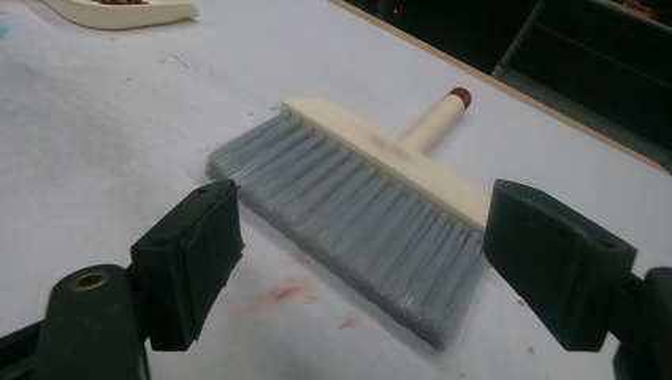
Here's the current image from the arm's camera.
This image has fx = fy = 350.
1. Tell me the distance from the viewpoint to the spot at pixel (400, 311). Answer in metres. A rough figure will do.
~0.15 m
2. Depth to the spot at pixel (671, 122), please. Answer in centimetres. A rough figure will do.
~131 cm
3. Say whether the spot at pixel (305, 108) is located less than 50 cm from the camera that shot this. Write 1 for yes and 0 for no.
1
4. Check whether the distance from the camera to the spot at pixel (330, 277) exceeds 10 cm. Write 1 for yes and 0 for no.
1
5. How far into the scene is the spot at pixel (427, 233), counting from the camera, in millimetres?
~181 mm
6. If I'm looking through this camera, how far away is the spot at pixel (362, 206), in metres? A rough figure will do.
~0.18 m
